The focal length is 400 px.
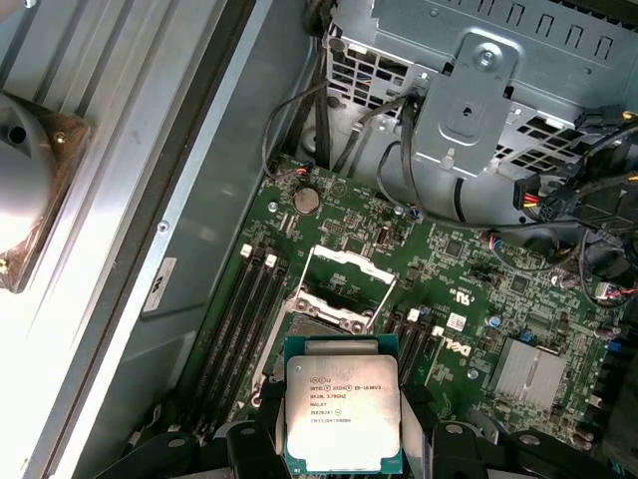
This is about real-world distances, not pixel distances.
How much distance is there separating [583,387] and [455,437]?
0.272m

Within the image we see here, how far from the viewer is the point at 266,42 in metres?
0.215

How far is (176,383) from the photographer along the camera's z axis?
12.26 inches

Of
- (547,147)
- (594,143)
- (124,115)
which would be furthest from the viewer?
(124,115)

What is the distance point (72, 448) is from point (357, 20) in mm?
272

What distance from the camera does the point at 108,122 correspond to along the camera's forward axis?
0.346m

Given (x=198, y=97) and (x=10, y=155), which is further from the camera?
(x=10, y=155)

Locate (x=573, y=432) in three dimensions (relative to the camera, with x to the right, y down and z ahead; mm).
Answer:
(197, 146, 302)

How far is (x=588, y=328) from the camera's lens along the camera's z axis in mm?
307

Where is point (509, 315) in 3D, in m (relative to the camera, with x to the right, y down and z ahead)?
(0.151, 0.056, 0.309)

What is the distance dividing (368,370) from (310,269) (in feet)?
0.566

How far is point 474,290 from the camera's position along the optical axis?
1.021 ft

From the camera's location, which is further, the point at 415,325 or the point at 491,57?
the point at 415,325

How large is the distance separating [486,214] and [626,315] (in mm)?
132

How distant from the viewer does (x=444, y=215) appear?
325 millimetres

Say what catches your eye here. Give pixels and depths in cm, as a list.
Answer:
- green board (468, 298): 31.1 cm
- cpu cover (350, 260): 31.4 cm

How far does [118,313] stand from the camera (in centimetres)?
16.7

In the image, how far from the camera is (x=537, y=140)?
0.271m
